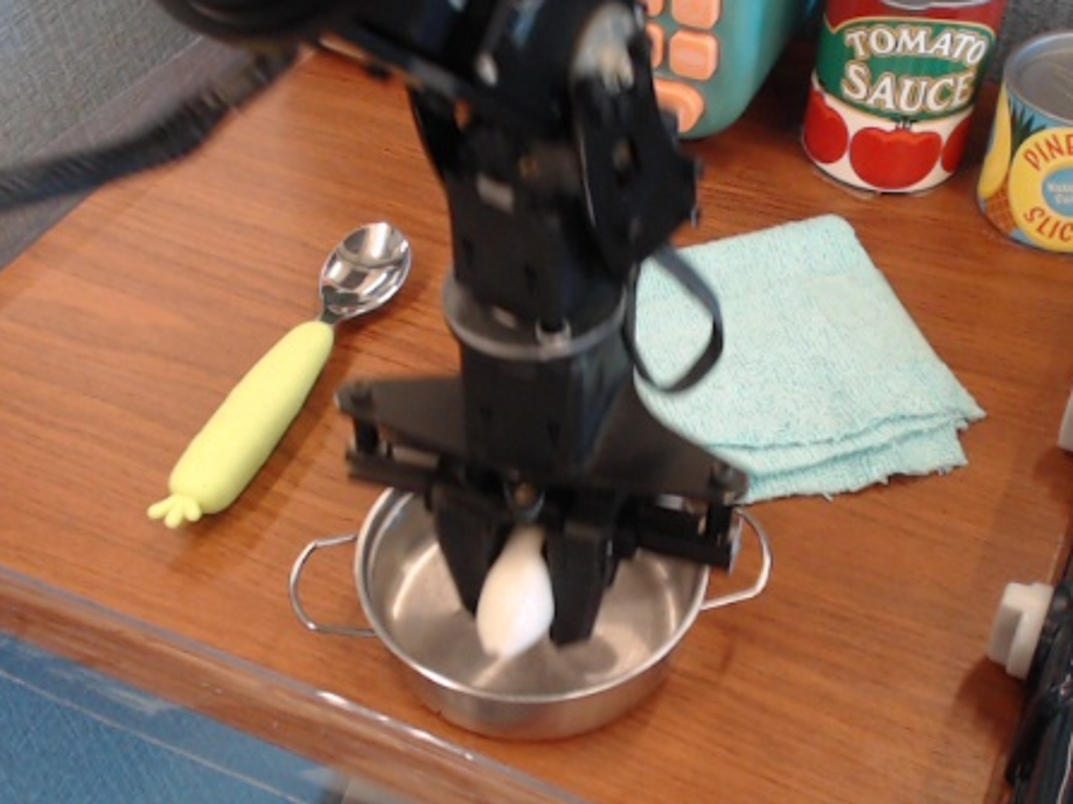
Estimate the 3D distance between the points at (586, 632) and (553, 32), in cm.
17.8
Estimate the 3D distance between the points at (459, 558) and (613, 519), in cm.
4.5
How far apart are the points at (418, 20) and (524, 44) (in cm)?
2.2
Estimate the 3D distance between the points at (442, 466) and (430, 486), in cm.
0.6
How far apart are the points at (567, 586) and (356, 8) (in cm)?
19.5
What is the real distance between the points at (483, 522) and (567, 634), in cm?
4.2
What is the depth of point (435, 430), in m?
0.351
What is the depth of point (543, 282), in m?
0.298
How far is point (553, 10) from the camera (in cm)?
24.3
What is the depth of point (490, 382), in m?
0.327
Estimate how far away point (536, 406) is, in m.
0.328
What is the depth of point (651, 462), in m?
0.346
